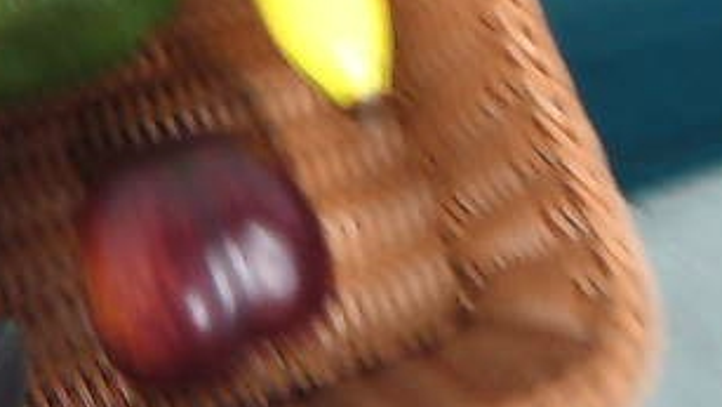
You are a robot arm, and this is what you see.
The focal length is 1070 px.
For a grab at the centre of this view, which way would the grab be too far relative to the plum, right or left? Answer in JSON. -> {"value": "right"}
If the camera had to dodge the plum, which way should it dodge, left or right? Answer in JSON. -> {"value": "right"}
